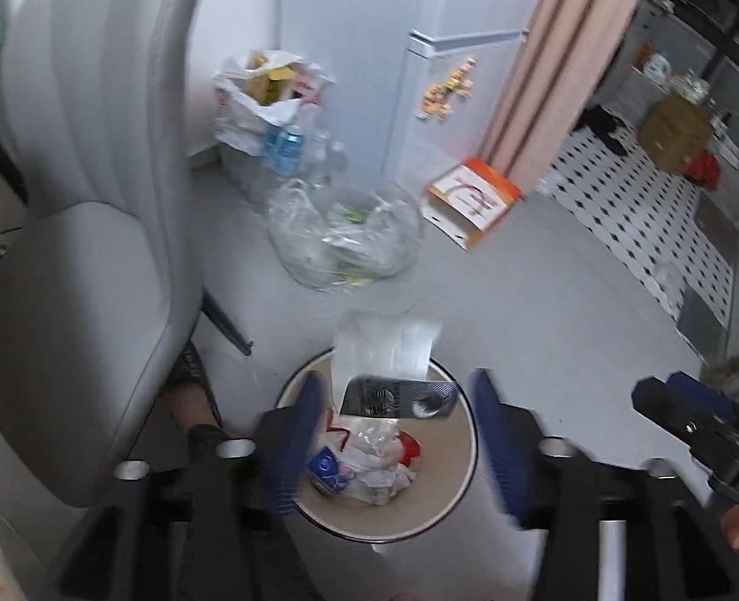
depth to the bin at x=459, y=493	38.0 centimeters.
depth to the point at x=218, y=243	98.8 centimeters.
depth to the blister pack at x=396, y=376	13.9 centimeters.
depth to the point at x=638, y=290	110.3 centimeters.
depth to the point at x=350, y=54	72.8 centimeters.
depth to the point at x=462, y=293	100.5 centimeters.
